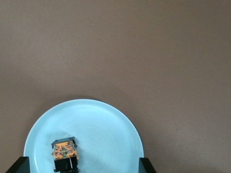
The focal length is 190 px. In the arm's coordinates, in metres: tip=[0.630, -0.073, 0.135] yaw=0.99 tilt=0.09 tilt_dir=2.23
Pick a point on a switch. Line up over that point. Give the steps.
Switch: pixel (65, 156)
Where the gripper would land: (87, 135)
Gap right in the picture ≈ -0.032 m
Gap up in the picture ≈ -0.026 m
Picture right, in the arm's axes = (cos(yaw), sin(yaw)) = (cos(0.99), sin(0.99)) = (0.549, 0.836)
Picture up, in the arm's axes = (-sin(yaw), cos(yaw)) = (-0.836, 0.549)
Move = gap right · picture right + gap up · picture up = -0.032 · (0.549, 0.836) + (-0.026) · (-0.836, 0.549) = (0.004, -0.041) m
Goal = tip + move = (0.630, -0.073) + (0.004, -0.041) = (0.634, -0.114) m
Distance to move = √(0.004² + (-0.041)²) = 0.041 m
Already lined up (within 0.02 m)? 0.041 ≥ 0.02, so no
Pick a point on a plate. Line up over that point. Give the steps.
Plate: pixel (109, 138)
Where the gripper would land: (87, 135)
Gap right in the picture ≈ 0.035 m
Gap up in the picture ≈ -0.006 m
Picture right, in the arm's axes = (cos(yaw), sin(yaw)) = (cos(0.99), sin(0.99)) = (0.549, 0.836)
Picture up, in the arm's axes = (-sin(yaw), cos(yaw)) = (-0.836, 0.549)
Move = gap right · picture right + gap up · picture up = 0.035 · (0.549, 0.836) + (-0.006) · (-0.836, 0.549) = (0.024, 0.026) m
Goal = tip + move = (0.630, -0.073) + (0.024, 0.026) = (0.654, -0.047) m
Distance to move = √(0.024² + 0.026²) = 0.035 m
Already lined up (within 0.02 m)? 0.035 ≥ 0.02, so no
